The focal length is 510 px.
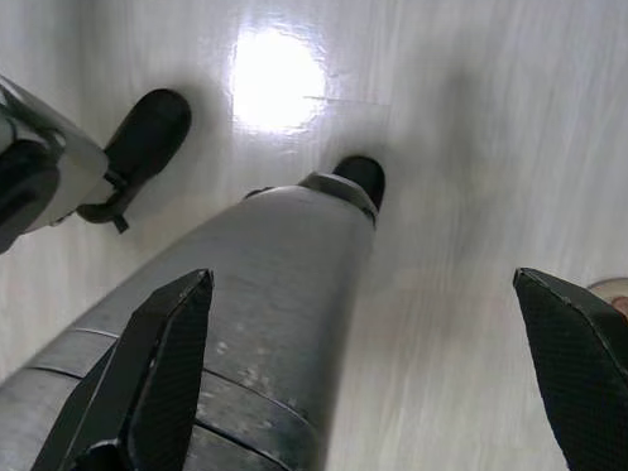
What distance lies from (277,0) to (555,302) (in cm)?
55.0

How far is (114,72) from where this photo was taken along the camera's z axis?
60.1 cm

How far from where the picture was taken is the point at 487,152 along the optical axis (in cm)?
57.7

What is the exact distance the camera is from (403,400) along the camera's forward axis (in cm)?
66.7

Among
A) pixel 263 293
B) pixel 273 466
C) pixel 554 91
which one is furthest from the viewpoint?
pixel 554 91

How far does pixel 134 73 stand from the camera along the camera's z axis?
0.601 meters

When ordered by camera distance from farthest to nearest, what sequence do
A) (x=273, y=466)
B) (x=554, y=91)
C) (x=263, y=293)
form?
(x=554, y=91) → (x=263, y=293) → (x=273, y=466)

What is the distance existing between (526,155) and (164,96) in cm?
41.4

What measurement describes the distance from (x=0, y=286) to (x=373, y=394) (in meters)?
0.519

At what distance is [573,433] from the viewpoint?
0.089 metres

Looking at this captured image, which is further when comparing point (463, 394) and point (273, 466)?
point (463, 394)

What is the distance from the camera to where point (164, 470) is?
3.13 inches

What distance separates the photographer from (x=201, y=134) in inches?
24.10

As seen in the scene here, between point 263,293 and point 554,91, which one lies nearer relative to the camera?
point 263,293

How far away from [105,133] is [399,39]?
363mm

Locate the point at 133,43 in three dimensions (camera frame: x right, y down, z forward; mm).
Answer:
(-212, -225, 591)

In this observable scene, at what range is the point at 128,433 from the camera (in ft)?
0.231

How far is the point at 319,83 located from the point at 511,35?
0.708 ft

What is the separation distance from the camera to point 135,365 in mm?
79

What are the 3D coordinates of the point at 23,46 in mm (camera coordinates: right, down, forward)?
(-344, -224, 597)

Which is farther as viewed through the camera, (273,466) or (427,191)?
(427,191)

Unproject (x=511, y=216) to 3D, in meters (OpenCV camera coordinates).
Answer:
(0.229, -0.022, 0.590)
